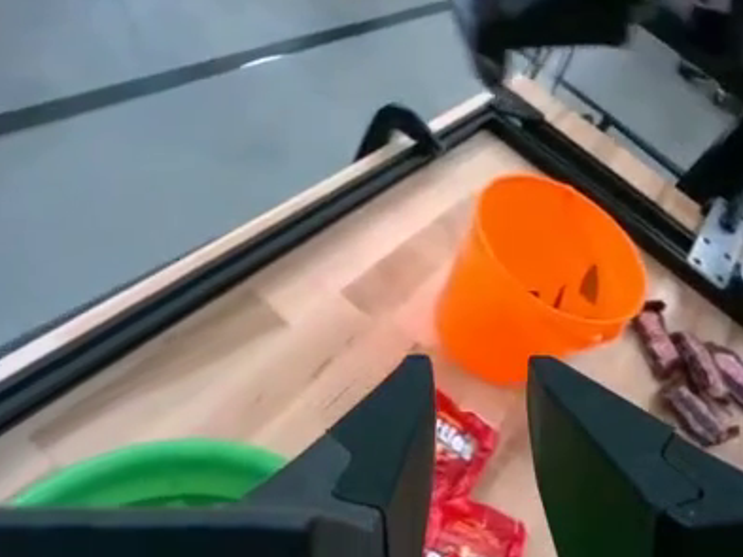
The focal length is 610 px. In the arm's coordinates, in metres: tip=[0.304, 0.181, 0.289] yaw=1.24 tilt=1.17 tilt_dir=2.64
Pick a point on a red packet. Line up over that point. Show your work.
Red packet: pixel (466, 437)
Going straight down, the gripper lands: below the image
Error right in the image ~ 0.128 m
Error up in the image ~ 0.164 m
Image right, in the arm's axes = (cos(yaw), sin(yaw)) = (cos(1.24), sin(1.24)) = (0.325, 0.946)
Image up, in the arm's axes = (-sin(yaw), cos(yaw)) = (-0.946, 0.325)
Move = error right * image right + error up * image up = 0.128 * (0.325, 0.946) + 0.164 * (-0.946, 0.325) = (-0.114, 0.174) m
Goal = tip + move = (0.304, 0.181) + (-0.114, 0.174) = (0.190, 0.355) m
Length of the move = sqrt((-0.114)**2 + 0.174**2) = 0.208 m
Lined up to begin with (within 0.02 m)? 0.208 >= 0.02, so no
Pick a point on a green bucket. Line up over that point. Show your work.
Green bucket: pixel (197, 472)
Going straight down, the gripper lands: below the image
Error right in the image ~ -0.044 m
Error up in the image ~ 0.055 m
Image right, in the arm's axes = (cos(yaw), sin(yaw)) = (cos(1.24), sin(1.24)) = (0.325, 0.946)
Image up, in the arm's axes = (-sin(yaw), cos(yaw)) = (-0.946, 0.325)
Move = error right * image right + error up * image up = -0.044 * (0.325, 0.946) + 0.055 * (-0.946, 0.325) = (-0.066, -0.024) m
Goal = tip + move = (0.304, 0.181) + (-0.066, -0.024) = (0.238, 0.157) m
Length of the move = sqrt((-0.066)**2 + (-0.024)**2) = 0.070 m
Lined up to begin with (within 0.02 m)? 0.070 >= 0.02, so no
